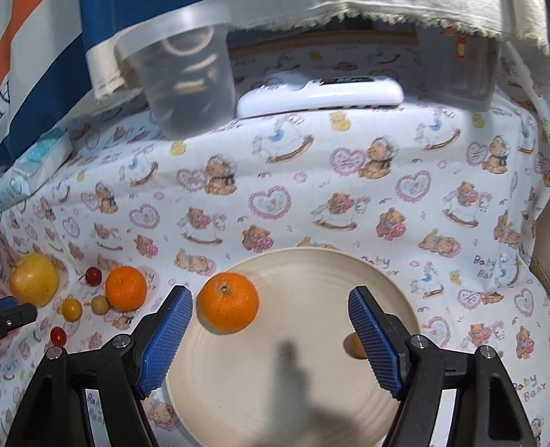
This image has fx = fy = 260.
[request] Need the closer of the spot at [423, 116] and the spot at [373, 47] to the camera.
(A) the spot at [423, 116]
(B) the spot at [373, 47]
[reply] (A)
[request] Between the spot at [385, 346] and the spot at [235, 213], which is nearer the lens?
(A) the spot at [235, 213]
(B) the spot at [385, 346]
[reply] (B)
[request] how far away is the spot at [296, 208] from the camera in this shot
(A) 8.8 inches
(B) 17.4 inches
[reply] (A)
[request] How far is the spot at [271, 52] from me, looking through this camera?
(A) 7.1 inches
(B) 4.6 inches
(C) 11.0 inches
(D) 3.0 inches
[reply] (C)
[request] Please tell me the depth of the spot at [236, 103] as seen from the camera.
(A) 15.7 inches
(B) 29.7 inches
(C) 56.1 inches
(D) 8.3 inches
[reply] (D)
